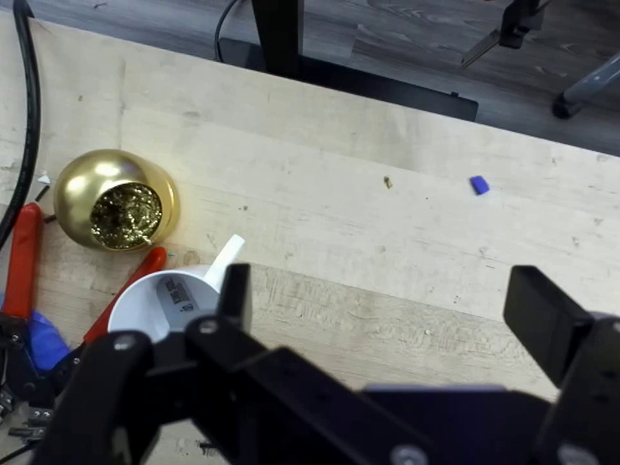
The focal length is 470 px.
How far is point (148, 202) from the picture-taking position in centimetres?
29.2

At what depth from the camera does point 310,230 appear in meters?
0.345

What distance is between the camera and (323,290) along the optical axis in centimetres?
34.6

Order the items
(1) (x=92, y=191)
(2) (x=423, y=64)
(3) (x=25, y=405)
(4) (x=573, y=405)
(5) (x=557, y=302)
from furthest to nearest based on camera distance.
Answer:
1. (2) (x=423, y=64)
2. (3) (x=25, y=405)
3. (1) (x=92, y=191)
4. (5) (x=557, y=302)
5. (4) (x=573, y=405)

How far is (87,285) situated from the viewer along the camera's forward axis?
1.118 ft

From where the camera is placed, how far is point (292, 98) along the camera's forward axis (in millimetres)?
344

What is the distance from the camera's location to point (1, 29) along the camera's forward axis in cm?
33.8

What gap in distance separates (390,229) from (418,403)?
0.850ft

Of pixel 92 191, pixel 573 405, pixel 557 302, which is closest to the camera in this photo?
pixel 573 405

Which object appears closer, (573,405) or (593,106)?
(573,405)

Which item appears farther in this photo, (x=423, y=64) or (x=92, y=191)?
(x=423, y=64)

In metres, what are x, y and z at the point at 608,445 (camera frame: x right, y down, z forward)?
(0.045, 0.032, 0.074)

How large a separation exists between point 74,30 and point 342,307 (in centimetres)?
28.1

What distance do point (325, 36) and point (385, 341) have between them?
1.074 m

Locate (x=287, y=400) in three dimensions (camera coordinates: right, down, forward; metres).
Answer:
(-0.004, 0.030, 0.084)

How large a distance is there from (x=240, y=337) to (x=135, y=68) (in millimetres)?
292

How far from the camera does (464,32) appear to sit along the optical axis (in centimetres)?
125.7

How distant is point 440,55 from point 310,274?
1087 millimetres

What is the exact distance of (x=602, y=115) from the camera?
1279 mm

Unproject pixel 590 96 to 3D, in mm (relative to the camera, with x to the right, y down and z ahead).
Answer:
(689, -335, 1197)

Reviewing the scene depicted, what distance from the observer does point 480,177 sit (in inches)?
13.66

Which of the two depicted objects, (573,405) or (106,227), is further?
(106,227)

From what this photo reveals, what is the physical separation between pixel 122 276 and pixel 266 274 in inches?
4.15
